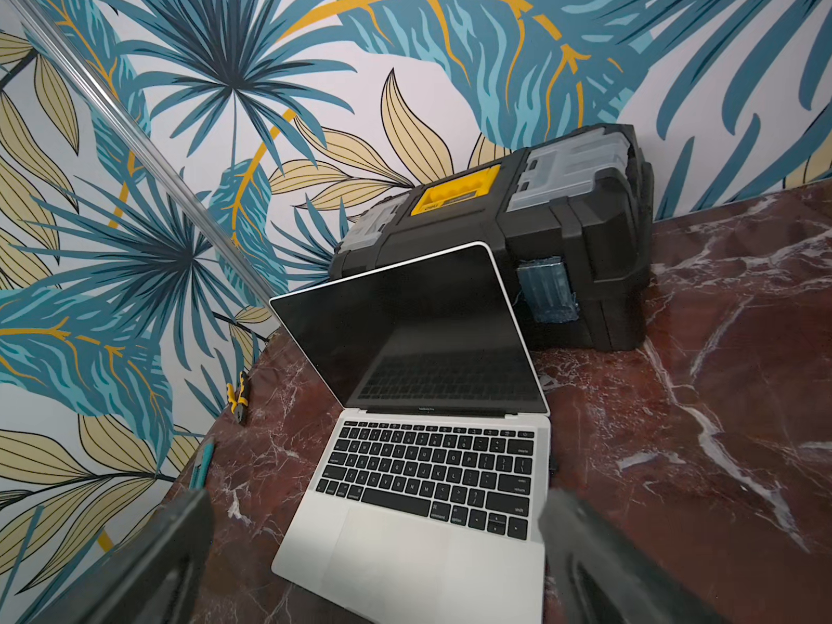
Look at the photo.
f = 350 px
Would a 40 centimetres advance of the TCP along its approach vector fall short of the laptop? No.
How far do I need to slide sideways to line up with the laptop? 3.7 centimetres to the right.
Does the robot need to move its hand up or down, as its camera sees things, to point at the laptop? Down.
